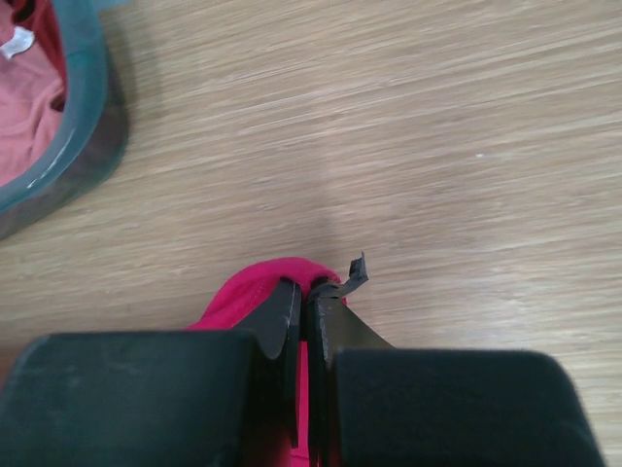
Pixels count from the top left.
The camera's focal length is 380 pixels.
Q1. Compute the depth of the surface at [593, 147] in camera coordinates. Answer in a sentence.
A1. The depth is 25.8 cm.

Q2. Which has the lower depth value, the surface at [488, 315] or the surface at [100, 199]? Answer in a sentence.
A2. It looks like the surface at [488, 315] is nearer.

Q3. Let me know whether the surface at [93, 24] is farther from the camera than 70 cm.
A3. no

